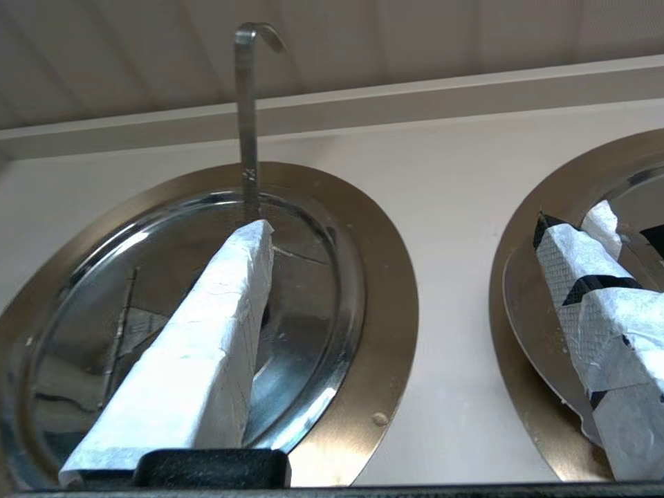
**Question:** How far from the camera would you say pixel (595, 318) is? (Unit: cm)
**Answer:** 8.3 centimeters.

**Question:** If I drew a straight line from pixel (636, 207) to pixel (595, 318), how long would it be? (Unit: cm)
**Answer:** 21.1 centimeters.

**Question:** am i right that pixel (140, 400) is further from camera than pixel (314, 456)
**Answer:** No.

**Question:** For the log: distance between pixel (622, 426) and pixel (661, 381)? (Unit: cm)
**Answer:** 1.5 centimeters.

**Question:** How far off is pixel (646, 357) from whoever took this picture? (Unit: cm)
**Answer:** 6.8 centimeters.

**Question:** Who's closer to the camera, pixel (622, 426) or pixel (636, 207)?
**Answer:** Pixel (622, 426).

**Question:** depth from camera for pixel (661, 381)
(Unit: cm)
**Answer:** 6.3 centimeters.

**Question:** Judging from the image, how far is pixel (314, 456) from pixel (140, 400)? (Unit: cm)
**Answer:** 15.8 centimeters.

